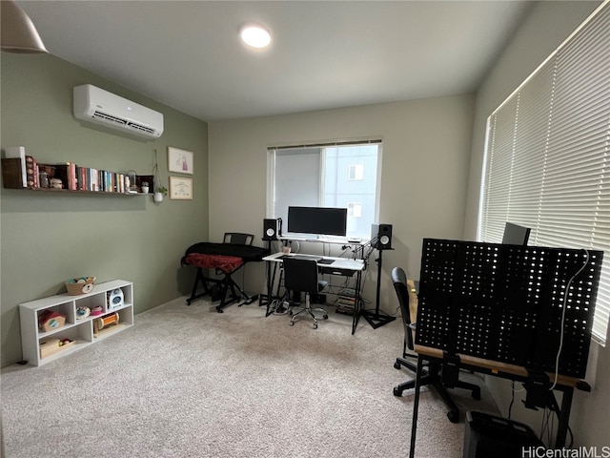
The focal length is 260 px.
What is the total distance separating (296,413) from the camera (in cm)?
174

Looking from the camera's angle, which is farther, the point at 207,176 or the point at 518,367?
the point at 207,176

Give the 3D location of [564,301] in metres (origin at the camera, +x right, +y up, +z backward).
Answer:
(1.08, -0.30, -1.07)

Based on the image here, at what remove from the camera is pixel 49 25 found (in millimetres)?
1937

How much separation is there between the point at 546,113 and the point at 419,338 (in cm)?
150

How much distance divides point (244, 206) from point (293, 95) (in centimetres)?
183

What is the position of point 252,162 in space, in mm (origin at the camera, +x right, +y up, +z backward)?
(-833, 1043, -4055)

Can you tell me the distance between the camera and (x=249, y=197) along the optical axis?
162 inches

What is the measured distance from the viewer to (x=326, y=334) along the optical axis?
2.88m

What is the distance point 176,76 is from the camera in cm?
270

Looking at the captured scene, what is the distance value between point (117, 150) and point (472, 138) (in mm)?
4086

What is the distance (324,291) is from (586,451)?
113 inches

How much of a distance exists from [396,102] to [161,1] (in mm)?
2623

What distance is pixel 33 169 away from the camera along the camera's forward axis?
84.1 inches

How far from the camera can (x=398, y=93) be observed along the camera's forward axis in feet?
9.97

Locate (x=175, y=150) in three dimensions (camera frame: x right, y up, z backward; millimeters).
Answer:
(-1841, 1121, -3670)

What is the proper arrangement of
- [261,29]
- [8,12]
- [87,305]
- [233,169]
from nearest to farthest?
1. [8,12]
2. [261,29]
3. [87,305]
4. [233,169]

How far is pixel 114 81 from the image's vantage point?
2852 millimetres

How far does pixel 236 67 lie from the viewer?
8.13 ft

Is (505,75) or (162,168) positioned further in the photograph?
(162,168)

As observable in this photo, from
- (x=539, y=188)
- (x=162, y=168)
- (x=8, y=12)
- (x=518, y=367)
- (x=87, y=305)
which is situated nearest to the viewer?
(x=8, y=12)

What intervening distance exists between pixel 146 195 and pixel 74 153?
0.82 meters

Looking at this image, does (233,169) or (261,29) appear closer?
(261,29)
